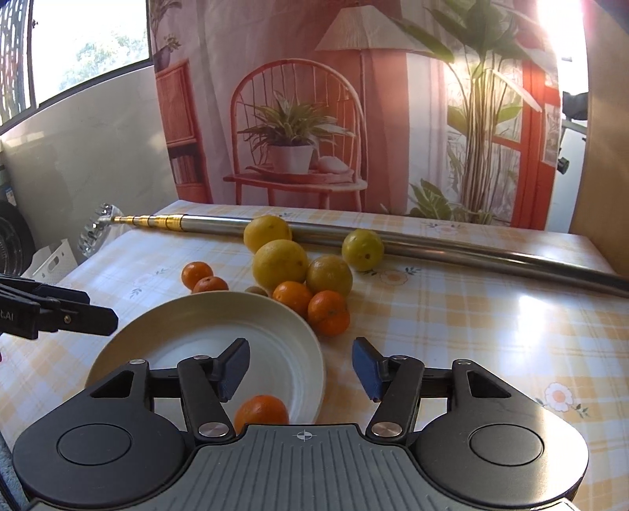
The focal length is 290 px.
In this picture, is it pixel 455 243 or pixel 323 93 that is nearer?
pixel 455 243

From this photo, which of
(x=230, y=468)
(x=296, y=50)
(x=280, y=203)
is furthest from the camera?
(x=280, y=203)

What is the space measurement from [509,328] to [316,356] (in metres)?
0.192

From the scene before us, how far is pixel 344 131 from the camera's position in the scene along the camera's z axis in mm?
687

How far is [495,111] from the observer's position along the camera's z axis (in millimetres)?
480

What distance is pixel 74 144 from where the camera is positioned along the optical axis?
37.09 inches

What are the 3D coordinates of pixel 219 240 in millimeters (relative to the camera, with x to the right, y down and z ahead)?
(-128, -53, 443)

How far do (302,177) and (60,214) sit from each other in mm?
1202

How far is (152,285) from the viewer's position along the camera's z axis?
13.89 inches

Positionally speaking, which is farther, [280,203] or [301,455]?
[280,203]

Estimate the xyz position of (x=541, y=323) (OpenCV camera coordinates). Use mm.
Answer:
(246, 50, 224)

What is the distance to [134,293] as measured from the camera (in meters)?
0.341

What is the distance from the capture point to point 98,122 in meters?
0.946

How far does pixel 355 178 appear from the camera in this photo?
2.460ft

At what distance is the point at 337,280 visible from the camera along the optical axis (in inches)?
10.85

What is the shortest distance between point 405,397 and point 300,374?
0.497 feet

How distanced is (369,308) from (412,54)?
1.989 ft

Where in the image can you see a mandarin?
(262, 411)
